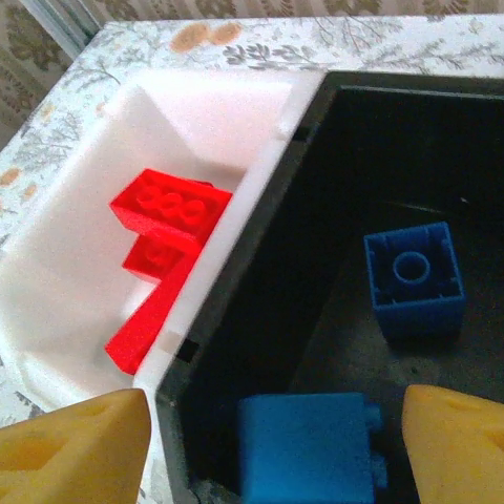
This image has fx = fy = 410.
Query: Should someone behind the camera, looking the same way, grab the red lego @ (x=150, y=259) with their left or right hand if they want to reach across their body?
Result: right
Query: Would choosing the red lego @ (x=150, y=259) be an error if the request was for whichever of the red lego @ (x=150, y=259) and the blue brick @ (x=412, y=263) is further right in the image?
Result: yes
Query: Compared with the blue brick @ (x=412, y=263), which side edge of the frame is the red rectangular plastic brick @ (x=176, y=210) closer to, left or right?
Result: left
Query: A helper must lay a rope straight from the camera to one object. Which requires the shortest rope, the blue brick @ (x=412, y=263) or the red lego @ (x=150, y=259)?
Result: the blue brick
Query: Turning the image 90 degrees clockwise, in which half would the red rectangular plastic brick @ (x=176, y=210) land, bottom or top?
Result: top
